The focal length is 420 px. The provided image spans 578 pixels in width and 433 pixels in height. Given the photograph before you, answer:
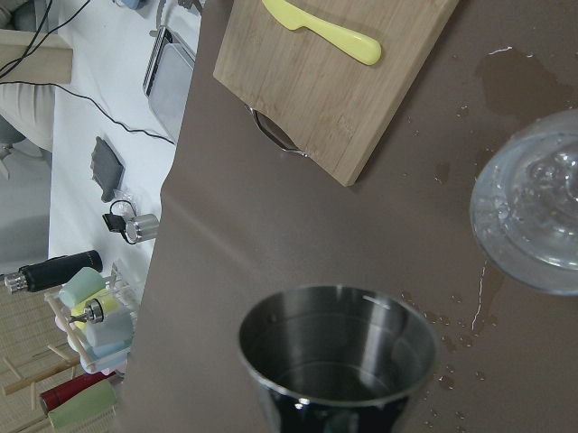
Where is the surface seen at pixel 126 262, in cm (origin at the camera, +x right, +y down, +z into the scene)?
(-41.5, 11.0, 107.3)

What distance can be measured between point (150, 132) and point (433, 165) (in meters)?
0.662

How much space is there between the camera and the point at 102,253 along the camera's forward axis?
116.6 centimetres

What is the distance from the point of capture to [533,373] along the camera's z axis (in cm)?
36.4

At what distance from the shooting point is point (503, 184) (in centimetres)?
16.9

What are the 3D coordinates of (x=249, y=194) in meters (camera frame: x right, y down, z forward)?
(-0.053, -0.033, 0.559)

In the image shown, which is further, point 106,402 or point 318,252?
point 106,402

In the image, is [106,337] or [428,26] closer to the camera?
[428,26]

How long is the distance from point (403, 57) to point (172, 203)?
0.443 metres

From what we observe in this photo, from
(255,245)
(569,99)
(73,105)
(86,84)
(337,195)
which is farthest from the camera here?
(73,105)

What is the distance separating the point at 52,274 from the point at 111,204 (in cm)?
25.6

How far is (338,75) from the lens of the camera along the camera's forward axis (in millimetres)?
411

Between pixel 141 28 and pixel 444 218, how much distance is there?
71.6cm

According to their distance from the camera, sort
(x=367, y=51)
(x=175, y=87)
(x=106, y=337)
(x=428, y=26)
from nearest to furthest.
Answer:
(x=428, y=26)
(x=367, y=51)
(x=175, y=87)
(x=106, y=337)

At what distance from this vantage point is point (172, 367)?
812 mm

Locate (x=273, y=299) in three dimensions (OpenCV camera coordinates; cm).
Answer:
(-1.0, 5.2, 26.8)

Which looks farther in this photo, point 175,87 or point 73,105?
point 73,105

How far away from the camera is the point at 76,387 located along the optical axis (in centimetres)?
107.7

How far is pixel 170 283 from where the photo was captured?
0.749m

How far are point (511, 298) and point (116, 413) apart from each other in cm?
104.4

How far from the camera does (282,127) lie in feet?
1.554

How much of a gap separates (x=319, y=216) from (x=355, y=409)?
12.23 inches

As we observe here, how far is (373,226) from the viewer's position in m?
0.442
